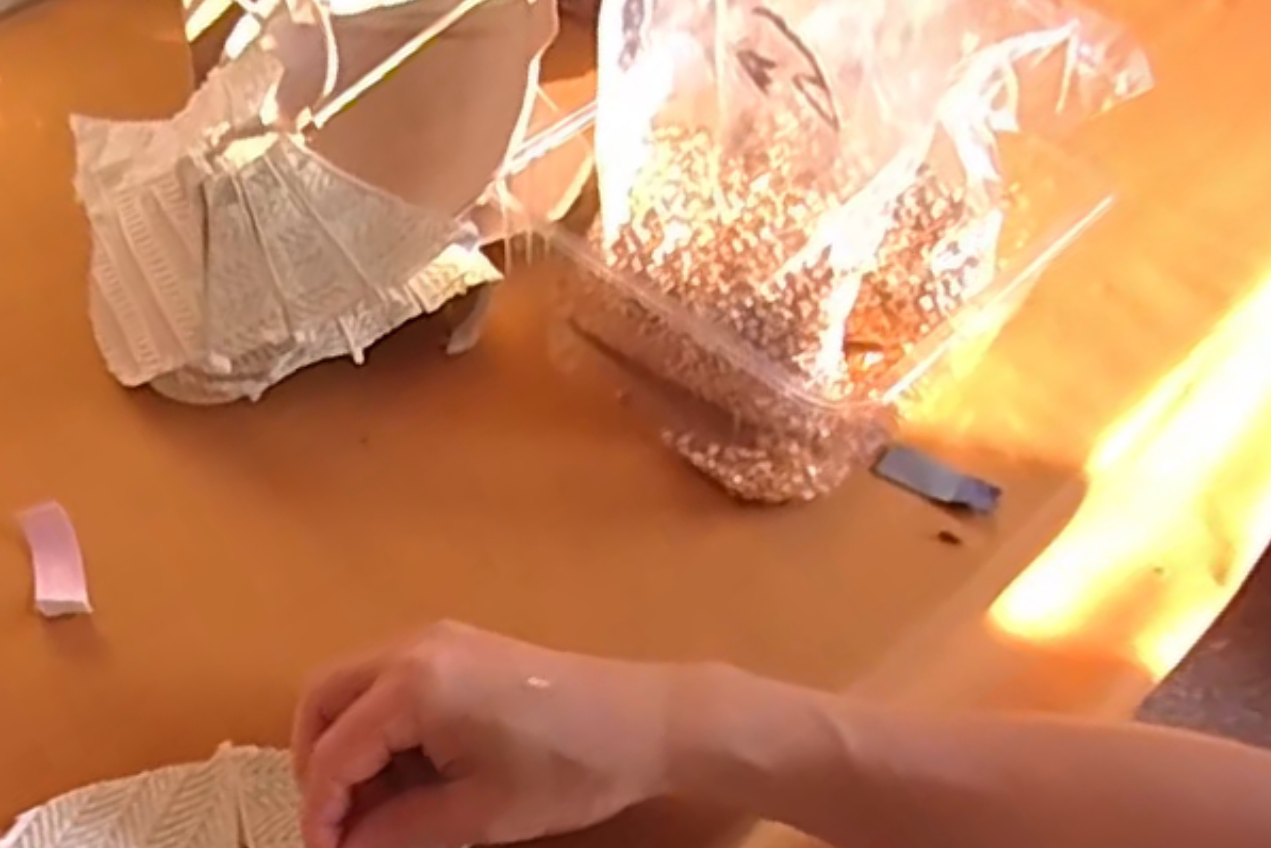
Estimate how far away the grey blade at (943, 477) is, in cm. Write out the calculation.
Edge pixels: (877, 455), (995, 510)
Actual span ~ 5.4 cm
Span in pixels = sqrt((995 - 877)**2 + (510 - 455)**2) = 130 px
Focal length ~ 1190 px
Depth = focal length * actual span / span in pixels = 1190 * 5.4 / 130 = 49.4 cm
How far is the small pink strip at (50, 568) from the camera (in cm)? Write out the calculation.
Edge pixels: (43, 503), (65, 617)
Actual span ~ 4.5 cm
Span in pixels = sqrt((65 - 43)**2 + (617 - 503)**2) = 116 px
Depth = focal length * actual span / span in pixels = 1190 * 4.5 / 116 = 46.2 cm
